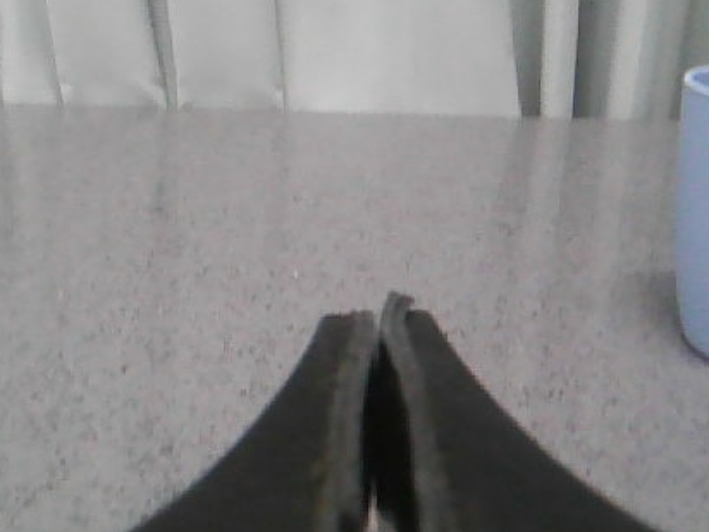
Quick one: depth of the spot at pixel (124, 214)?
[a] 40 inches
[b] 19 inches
b
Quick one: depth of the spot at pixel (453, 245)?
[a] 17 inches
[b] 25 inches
a
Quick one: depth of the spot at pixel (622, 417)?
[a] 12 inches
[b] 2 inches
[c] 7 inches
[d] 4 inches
a
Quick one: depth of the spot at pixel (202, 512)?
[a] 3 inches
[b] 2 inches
a
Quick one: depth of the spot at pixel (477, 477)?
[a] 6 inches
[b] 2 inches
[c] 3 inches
c
